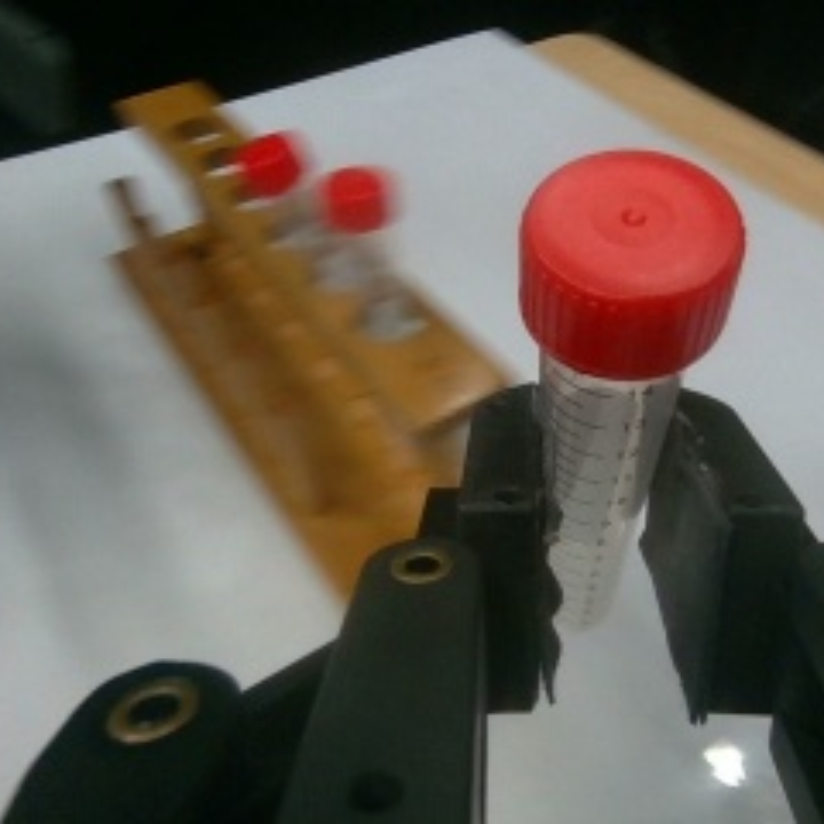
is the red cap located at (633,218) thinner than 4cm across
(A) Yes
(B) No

A

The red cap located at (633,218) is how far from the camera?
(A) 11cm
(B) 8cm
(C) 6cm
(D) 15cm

C

